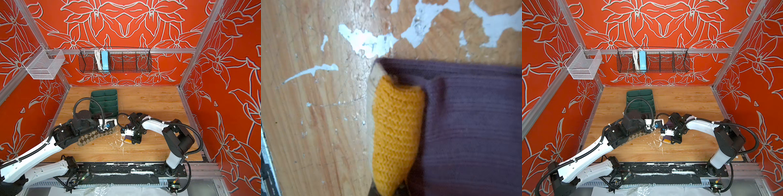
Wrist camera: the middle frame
The horizontal and vertical correction to target the purple sock seen at (499,138) is 5.7 cm to the right and 3.1 cm up.
